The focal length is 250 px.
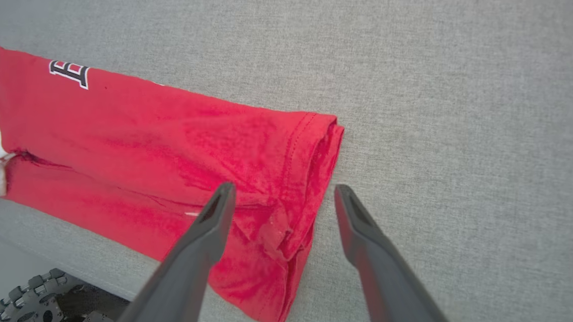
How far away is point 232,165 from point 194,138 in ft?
0.113

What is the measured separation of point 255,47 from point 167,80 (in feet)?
0.267

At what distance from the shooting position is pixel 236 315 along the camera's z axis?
17.6cm

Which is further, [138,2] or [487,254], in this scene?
[138,2]

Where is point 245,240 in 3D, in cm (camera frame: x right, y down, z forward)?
(-2.7, 5.3, 16.6)

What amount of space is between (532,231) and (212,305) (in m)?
0.214

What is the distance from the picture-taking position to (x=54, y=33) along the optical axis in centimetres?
26.0

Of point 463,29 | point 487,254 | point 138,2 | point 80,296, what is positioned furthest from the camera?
point 80,296

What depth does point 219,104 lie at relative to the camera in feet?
0.592

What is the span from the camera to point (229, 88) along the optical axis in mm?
200

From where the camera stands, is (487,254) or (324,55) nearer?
(487,254)

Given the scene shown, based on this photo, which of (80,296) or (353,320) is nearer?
(353,320)

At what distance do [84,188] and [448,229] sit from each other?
0.926ft

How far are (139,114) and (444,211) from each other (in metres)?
0.230

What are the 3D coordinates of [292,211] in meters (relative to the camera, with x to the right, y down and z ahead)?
(0.003, 0.032, 0.157)

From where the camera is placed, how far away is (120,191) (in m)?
0.198

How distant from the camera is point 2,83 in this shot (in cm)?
23.0

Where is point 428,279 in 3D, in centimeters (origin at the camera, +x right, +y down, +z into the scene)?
(8.7, 7.3, 15.3)

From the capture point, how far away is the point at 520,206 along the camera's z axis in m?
0.151

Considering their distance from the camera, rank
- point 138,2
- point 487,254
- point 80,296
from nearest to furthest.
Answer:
point 487,254
point 138,2
point 80,296

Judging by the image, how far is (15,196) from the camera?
0.226m

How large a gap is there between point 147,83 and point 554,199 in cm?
29.5

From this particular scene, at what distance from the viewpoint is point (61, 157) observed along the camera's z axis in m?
0.203
